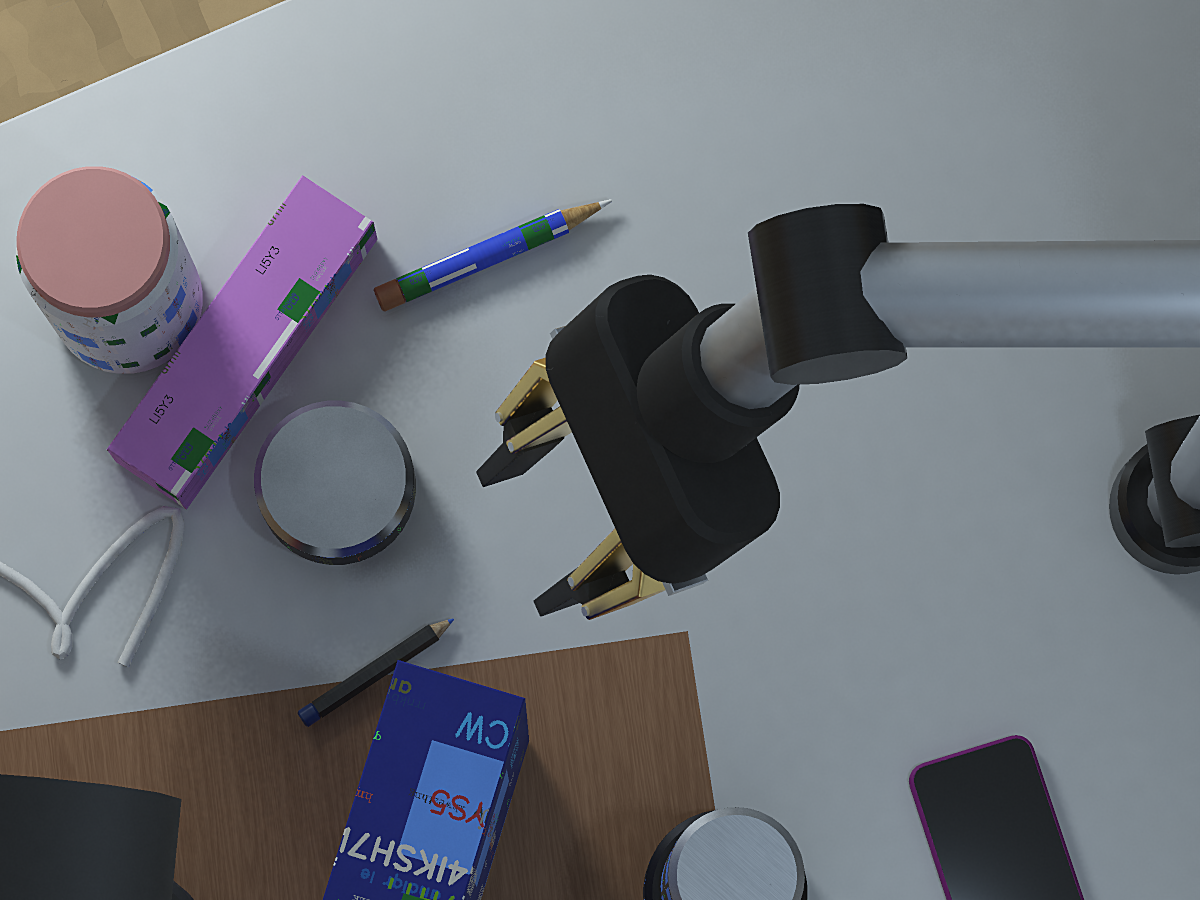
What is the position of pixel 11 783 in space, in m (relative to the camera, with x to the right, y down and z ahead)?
(-0.185, 0.105, 1.007)

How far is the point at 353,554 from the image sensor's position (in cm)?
169.6

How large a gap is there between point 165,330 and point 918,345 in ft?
1.818

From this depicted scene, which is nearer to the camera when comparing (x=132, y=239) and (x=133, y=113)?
(x=132, y=239)

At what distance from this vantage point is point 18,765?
1.704 metres

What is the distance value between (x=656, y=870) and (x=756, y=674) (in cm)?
12.5

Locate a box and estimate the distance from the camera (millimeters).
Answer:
(243, 342), 1709 millimeters

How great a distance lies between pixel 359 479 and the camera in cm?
170.0

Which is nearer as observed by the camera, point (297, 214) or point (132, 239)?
point (132, 239)

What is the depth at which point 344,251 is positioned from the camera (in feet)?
5.640

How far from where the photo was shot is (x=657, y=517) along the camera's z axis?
137.0 cm

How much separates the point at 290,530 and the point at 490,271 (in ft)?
0.610

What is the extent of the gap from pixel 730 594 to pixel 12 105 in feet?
3.157

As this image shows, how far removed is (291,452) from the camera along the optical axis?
5.584 feet

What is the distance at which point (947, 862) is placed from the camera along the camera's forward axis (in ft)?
5.554

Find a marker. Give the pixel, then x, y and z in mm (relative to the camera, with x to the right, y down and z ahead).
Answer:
(482,255), at (-64, -106, 1745)

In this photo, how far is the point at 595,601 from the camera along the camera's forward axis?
4.768ft

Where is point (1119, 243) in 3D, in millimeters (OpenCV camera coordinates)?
(201, -80, 1238)
